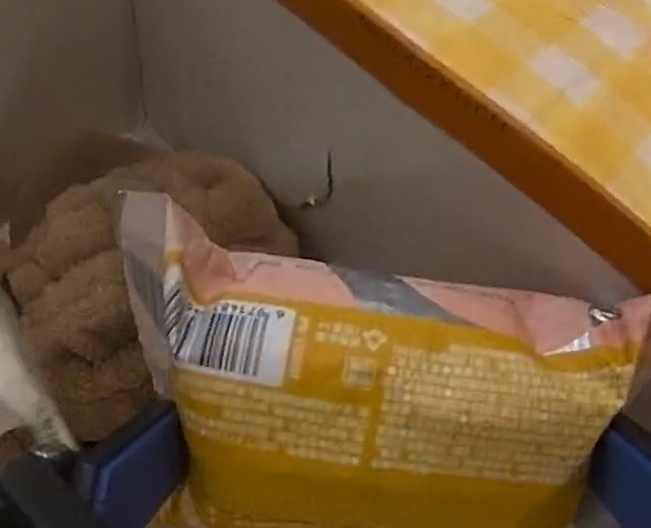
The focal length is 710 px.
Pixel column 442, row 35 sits 0.290 m from the camera.
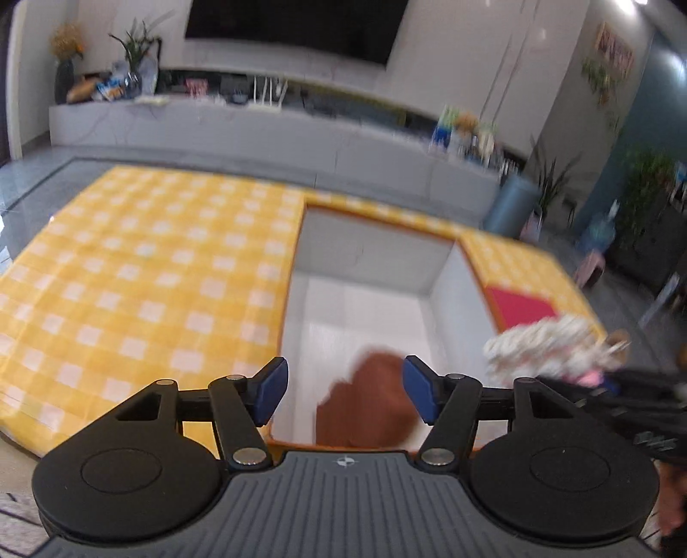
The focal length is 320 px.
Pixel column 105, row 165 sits 1.288 m from the camera.
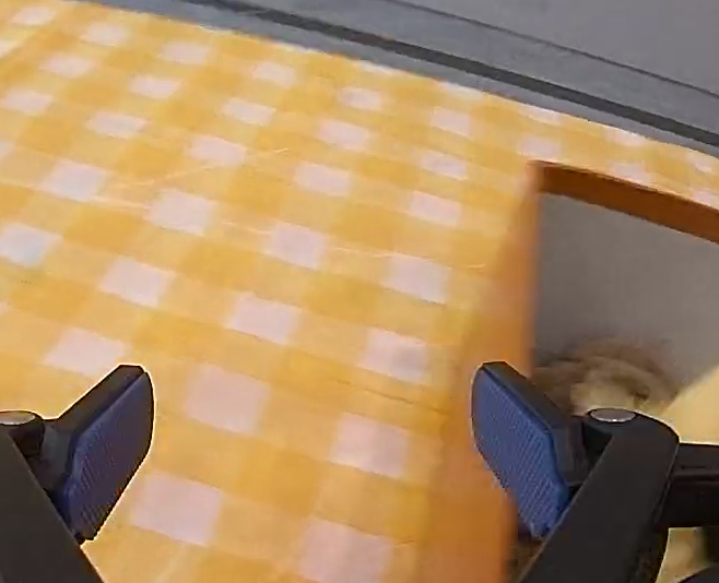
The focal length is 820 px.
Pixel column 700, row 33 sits 1.531 m from the camera.
